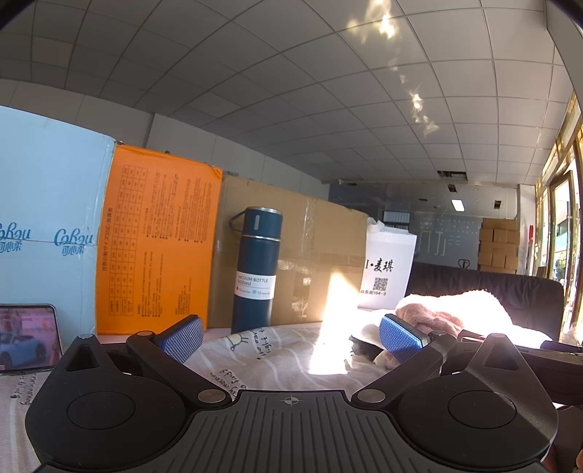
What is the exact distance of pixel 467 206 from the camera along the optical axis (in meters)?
4.811

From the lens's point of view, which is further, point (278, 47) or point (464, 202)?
point (464, 202)

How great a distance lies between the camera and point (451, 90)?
1923 millimetres

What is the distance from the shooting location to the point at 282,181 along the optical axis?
17.051 ft

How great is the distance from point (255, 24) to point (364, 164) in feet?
11.141

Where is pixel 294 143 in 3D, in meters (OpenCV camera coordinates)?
(0.042, -1.709, 4.135)

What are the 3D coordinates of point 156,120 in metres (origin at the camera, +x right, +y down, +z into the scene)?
(-1.961, -1.874, 3.249)

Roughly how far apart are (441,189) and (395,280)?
5.171 metres

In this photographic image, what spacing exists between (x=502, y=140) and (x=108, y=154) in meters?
3.795

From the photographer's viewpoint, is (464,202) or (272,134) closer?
(272,134)

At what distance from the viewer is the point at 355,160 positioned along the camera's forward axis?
4.479 m

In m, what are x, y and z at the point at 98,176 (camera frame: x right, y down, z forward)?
(-0.227, -0.087, 0.251)

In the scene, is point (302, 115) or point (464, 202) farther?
point (464, 202)

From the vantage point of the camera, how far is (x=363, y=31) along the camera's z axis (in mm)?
1503

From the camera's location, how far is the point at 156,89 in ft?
8.379

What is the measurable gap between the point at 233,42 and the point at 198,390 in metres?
2.566

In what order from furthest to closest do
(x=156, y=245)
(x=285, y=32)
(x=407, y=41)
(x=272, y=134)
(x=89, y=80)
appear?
(x=272, y=134) > (x=89, y=80) > (x=285, y=32) > (x=407, y=41) > (x=156, y=245)

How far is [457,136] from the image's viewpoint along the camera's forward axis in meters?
2.774

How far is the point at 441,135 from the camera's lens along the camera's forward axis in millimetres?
2873

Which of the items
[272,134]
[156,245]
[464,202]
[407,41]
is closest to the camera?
[156,245]

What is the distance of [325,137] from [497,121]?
2409mm

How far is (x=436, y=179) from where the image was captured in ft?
14.927

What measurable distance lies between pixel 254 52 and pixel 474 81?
1997 mm
